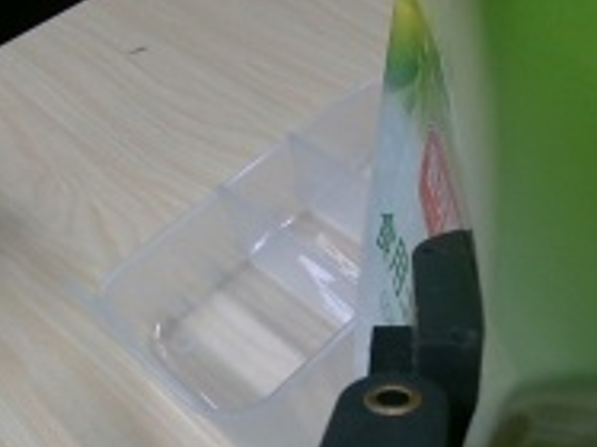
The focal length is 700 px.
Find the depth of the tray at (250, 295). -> 0.406m
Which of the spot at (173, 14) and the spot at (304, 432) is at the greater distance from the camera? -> The spot at (173, 14)
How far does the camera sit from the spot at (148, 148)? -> 0.510m
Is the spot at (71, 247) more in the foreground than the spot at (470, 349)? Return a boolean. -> False
